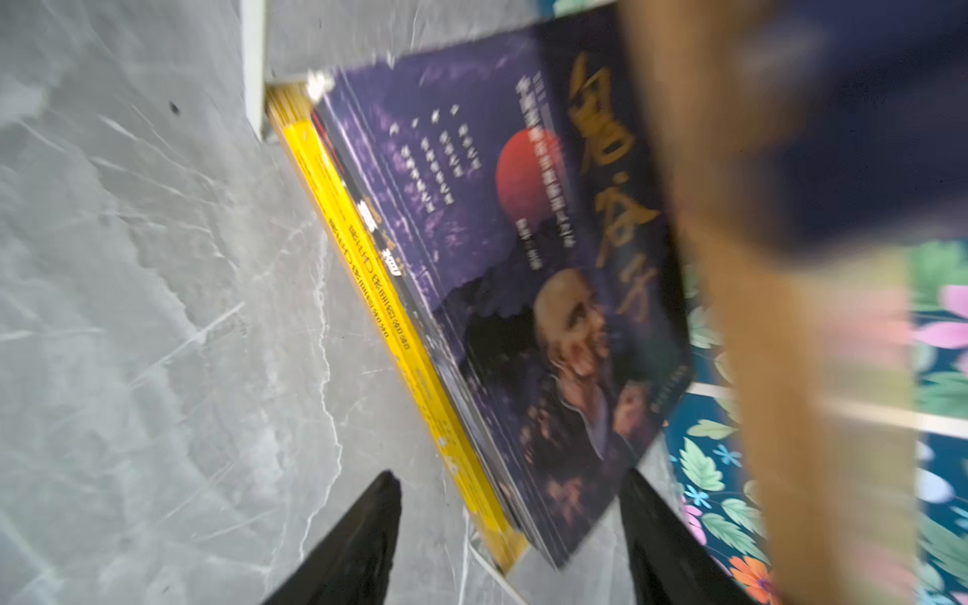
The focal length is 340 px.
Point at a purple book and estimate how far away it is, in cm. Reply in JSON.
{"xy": [489, 141], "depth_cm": 13.0}
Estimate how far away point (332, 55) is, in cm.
19.9
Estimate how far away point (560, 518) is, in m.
0.160
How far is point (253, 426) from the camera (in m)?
0.172
